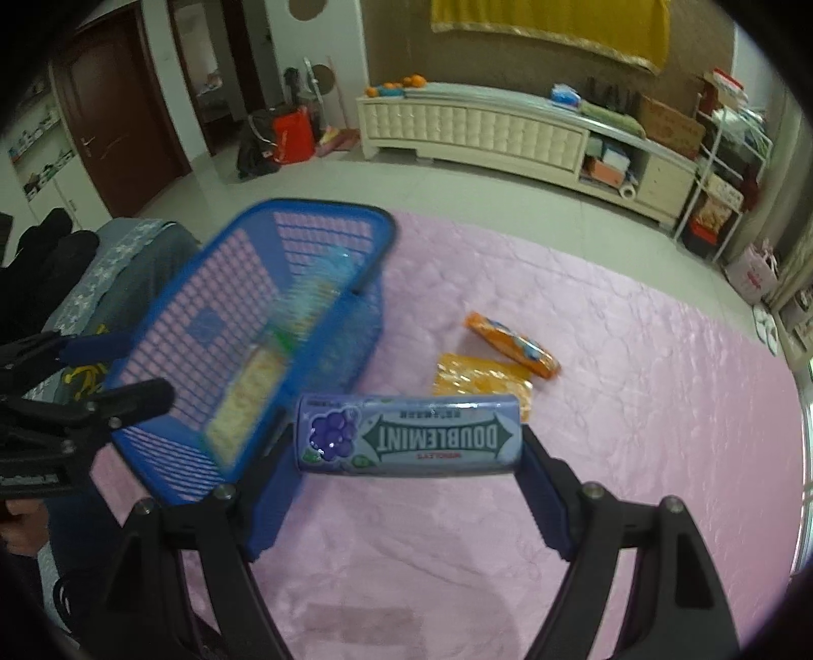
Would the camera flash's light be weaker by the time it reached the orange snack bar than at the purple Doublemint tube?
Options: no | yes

yes

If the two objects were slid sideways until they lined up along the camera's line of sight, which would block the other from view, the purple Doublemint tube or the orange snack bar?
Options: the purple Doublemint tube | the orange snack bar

the purple Doublemint tube

